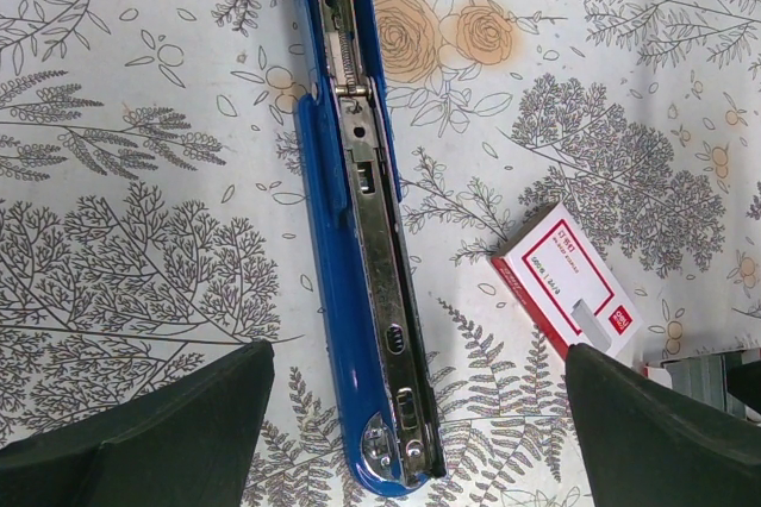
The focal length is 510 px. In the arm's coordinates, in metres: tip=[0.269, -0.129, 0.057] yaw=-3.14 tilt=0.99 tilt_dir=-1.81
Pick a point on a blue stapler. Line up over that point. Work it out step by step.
Blue stapler: at (388, 411)
Going straight down, the gripper lands at: (396, 349)
Offset right in the picture ≈ -0.002 m
Offset up in the picture ≈ -0.021 m
Picture right, in the arm's axes = (cos(yaw), sin(yaw)) = (cos(-3.14), sin(-3.14)) = (-1.000, -0.002)
Picture up, in the arm's axes = (-sin(yaw), cos(yaw)) = (0.002, -1.000)
Move = offset right * picture right + offset up * picture up = -0.002 * (-1.000, -0.002) + (-0.021) * (0.002, -1.000) = (0.002, 0.021) m
New position = tip + move = (0.269, -0.129) + (0.002, 0.021) = (0.271, -0.108) m
Length of the move = sqrt(0.002^2 + 0.021^2) = 0.021 m
Lined up before moving (within 0.02 m)? 0.021 >= 0.02, so no
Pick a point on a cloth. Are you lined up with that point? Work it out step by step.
Cloth: at (650, 110)
Going straight down, the gripper lands at: (396, 349)
Offset right in the picture ≈ 0.137 m
Offset up in the picture ≈ 0.114 m
Picture right, in the arm's axes = (cos(yaw), sin(yaw)) = (cos(-3.14), sin(-3.14)) = (-1.000, -0.002)
Picture up, in the arm's axes = (-sin(yaw), cos(yaw)) = (0.002, -1.000)
Move = offset right * picture right + offset up * picture up = 0.137 * (-1.000, -0.002) + 0.114 * (0.002, -1.000) = (-0.137, -0.114) m
New position = tip + move = (0.269, -0.129) + (-0.137, -0.114) = (0.132, -0.243) m
Length of the move = sqrt((-0.137)^2 + (-0.114)^2) = 0.178 m
Lined up (within 0.02 m)? 0.178 >= 0.02, so no
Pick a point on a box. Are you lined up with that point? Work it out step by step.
Box: at (553, 270)
Going straight down, the gripper lands at: (396, 349)
Offset right in the picture ≈ 0.072 m
Offset up in the picture ≈ 0.031 m
Picture right, in the arm's axes = (cos(yaw), sin(yaw)) = (cos(-3.14), sin(-3.14)) = (-1.000, -0.002)
Picture up, in the arm's axes = (-sin(yaw), cos(yaw)) = (0.002, -1.000)
Move = offset right * picture right + offset up * picture up = 0.072 * (-1.000, -0.002) + 0.031 * (0.002, -1.000) = (-0.072, -0.031) m
New position = tip + move = (0.269, -0.129) + (-0.072, -0.031) = (0.197, -0.160) m
Length of the move = sqrt((-0.072)^2 + (-0.031)^2) = 0.078 m
Lined up (within 0.02 m)? 0.078 >= 0.02, so no
